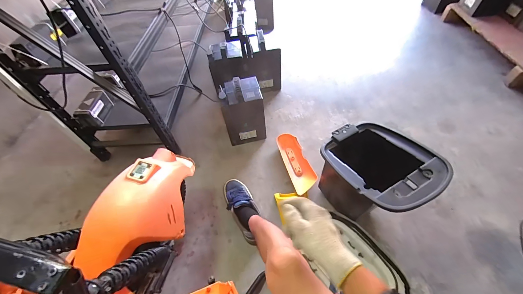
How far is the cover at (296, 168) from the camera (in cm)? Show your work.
Edge pixels: (283, 133), (307, 191)
Physical size ≈ 28.1 cm
Size in the image = √((307 − 283)² + (191 − 133)²) = 63 px
Focal length ≈ 230 px
Distance from the camera = focal length × physical size / size in the image = 230 × 28.1 / 63 = 102.6 cm
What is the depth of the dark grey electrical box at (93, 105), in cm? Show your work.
Edge pixels: (107, 93), (82, 126)
Physical size ≈ 18.9 cm
Size in the image = √((107 − 82)² + (126 − 93)²) = 41 px
Distance from the camera = focal length × physical size / size in the image = 230 × 18.9 / 41 = 106.0 cm
